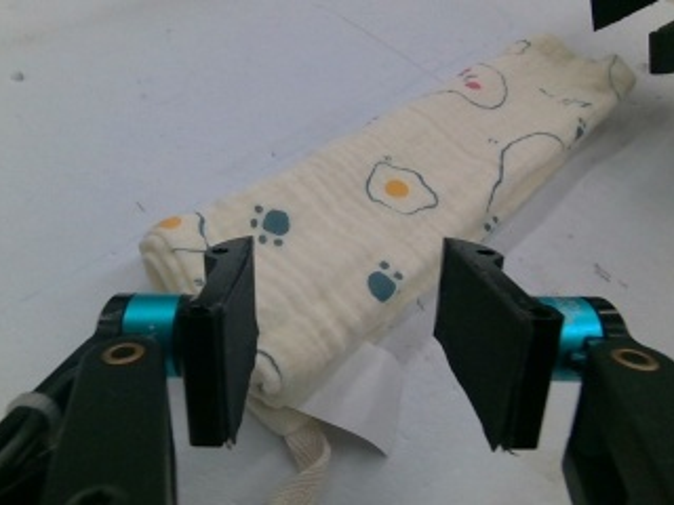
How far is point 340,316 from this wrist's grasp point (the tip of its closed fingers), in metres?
0.03

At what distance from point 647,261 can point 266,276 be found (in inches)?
7.37

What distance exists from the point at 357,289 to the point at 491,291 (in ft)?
0.23

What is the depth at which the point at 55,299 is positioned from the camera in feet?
0.48

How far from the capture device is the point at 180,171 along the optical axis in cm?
19.3

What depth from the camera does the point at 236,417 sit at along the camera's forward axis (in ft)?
0.27

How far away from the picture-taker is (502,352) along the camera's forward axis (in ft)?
0.26

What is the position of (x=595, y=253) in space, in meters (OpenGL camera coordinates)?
(0.119, 0.000, -0.220)

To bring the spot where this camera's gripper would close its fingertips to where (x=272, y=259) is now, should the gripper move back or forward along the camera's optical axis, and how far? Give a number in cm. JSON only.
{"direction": "forward", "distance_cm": 3.5}

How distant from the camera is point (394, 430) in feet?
0.49

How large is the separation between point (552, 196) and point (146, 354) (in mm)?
225

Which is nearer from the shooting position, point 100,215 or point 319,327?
point 319,327

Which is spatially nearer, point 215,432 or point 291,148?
point 215,432

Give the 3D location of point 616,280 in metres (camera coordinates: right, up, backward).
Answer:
(0.124, -0.013, -0.213)

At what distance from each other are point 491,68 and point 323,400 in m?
0.21

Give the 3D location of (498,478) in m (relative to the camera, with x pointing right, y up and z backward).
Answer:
(0.051, -0.072, -0.148)

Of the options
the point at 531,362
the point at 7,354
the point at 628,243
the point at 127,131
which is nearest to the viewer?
the point at 531,362

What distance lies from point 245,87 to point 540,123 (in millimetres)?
151

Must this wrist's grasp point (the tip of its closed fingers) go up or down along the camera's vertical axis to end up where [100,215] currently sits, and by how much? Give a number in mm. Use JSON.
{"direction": "up", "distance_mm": 22}

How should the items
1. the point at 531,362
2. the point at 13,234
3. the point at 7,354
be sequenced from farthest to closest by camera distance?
the point at 13,234, the point at 7,354, the point at 531,362

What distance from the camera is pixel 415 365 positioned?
165 mm

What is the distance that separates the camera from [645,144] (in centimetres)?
28.9

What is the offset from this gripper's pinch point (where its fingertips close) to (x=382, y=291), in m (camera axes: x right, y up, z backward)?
(0.013, -0.005, -0.037)

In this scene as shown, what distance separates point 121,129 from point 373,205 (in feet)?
0.40

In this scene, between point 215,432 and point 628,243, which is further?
point 628,243

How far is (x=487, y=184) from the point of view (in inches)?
7.66

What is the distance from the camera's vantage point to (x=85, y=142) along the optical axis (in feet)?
0.63
